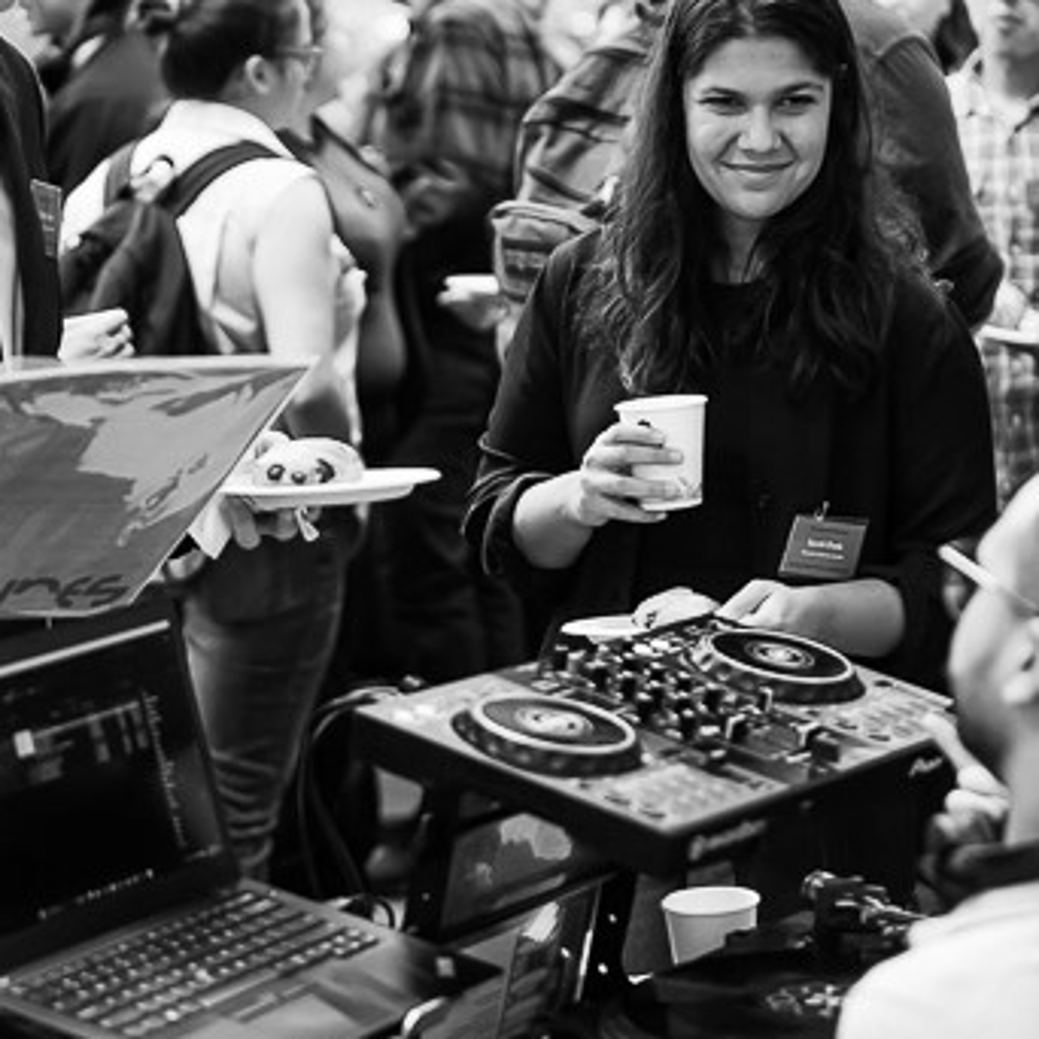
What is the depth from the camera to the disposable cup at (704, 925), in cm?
266.6
